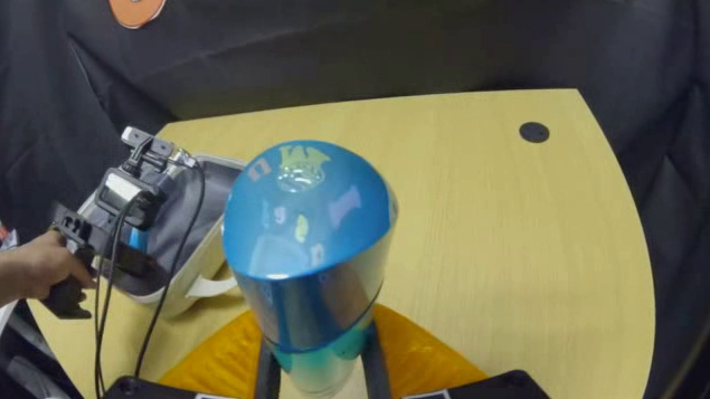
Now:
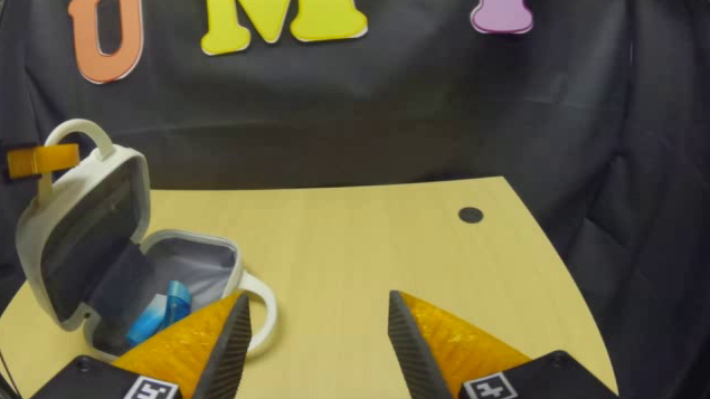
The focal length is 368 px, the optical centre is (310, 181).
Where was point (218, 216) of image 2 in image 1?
[257, 135]
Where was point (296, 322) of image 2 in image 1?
hidden
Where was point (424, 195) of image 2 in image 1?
[482, 105]
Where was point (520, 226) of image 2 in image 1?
[590, 149]
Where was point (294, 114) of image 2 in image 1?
[325, 21]
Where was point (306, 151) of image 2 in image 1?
[347, 60]
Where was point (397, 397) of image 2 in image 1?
hidden
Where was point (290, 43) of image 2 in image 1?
out of view
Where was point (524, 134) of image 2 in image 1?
[595, 34]
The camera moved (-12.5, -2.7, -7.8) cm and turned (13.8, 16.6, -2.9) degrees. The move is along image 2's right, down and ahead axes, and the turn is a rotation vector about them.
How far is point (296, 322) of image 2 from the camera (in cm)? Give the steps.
Same point in image 1: hidden, so can't triangulate
Estimated depth ≈ 51.9 cm
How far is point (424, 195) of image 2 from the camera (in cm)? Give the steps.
Same point in image 1: (482, 105)
Lens distortion: too large to triangulate
Estimated depth ≈ 82.5 cm
